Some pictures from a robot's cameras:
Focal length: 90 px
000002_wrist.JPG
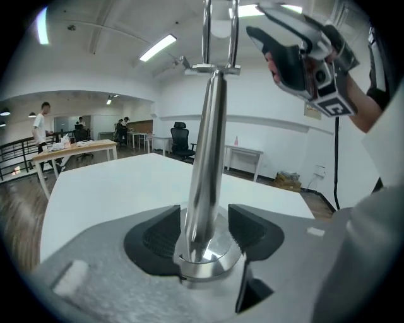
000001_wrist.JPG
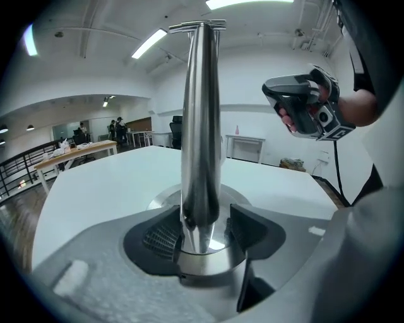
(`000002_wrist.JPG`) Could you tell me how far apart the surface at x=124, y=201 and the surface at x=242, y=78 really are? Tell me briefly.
~2.99 m
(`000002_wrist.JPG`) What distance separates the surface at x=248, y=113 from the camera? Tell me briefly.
Depth: 2.07 m.
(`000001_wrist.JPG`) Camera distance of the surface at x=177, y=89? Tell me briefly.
2.75 m from the camera.
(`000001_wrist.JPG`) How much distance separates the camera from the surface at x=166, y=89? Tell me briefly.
It's roughly 2.95 m from the lens.
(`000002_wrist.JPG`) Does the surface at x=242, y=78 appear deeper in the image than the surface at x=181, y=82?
no
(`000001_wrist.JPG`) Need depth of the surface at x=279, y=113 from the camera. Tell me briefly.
It's roughly 0.14 m from the lens.
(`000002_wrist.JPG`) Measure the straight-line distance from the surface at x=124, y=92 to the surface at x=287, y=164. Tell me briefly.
About 5.35 m.
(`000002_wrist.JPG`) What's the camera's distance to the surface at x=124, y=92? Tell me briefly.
Somewhere near 2.31 m.
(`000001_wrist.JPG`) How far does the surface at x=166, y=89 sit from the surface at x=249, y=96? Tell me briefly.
About 2.92 m apart.
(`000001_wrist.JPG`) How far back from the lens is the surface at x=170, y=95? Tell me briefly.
It's about 2.96 m away.
